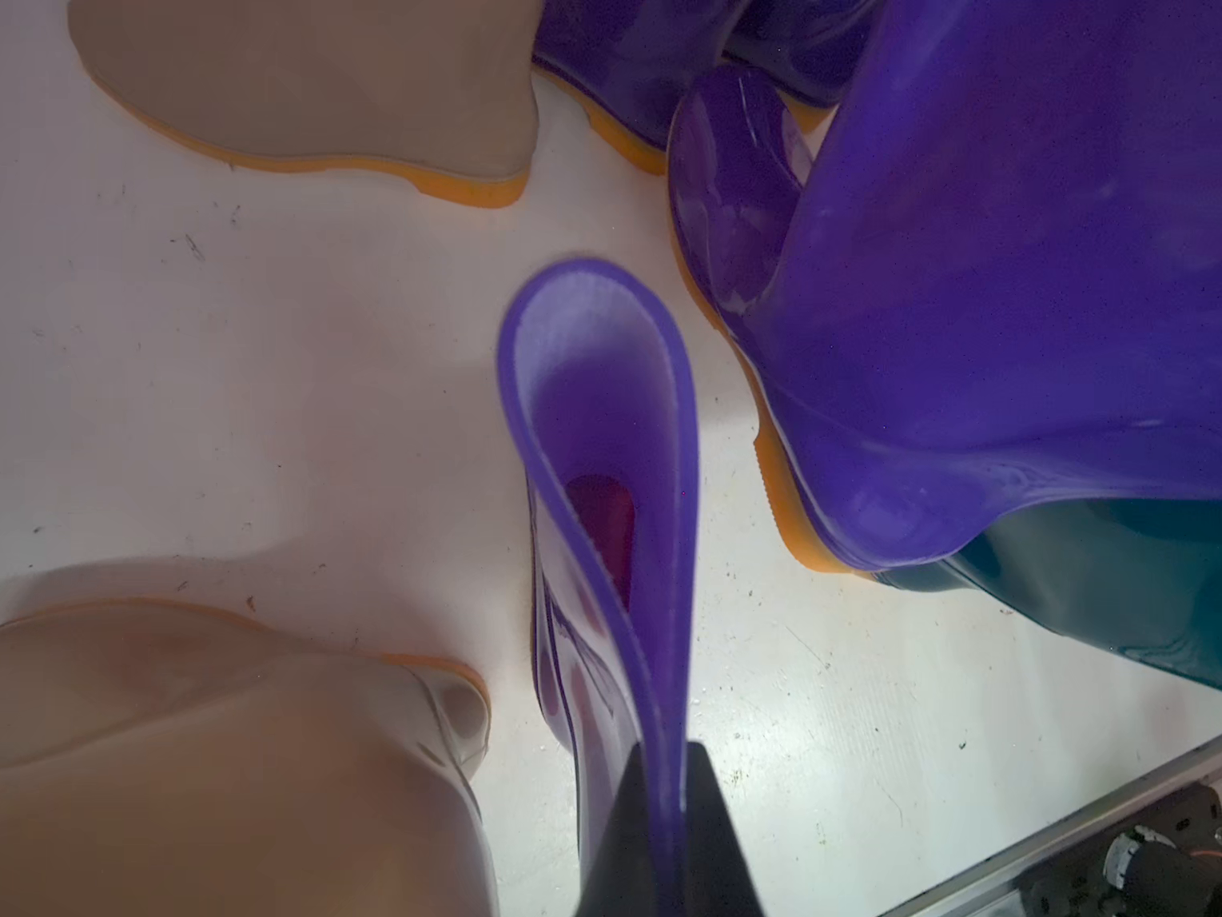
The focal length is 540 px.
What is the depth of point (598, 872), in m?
0.07
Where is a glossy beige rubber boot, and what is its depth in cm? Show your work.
Position in the image: (283, 85)
Edges: (120, 103), (535, 103)
Apparent size = 535 - 120 = 415 px
Physical size ≈ 22.8 cm
Distance from the camera = focal length × physical size / apparent size = 540 × 22.8 / 415 = 29.7 cm
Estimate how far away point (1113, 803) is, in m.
0.42
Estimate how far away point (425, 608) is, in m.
0.32
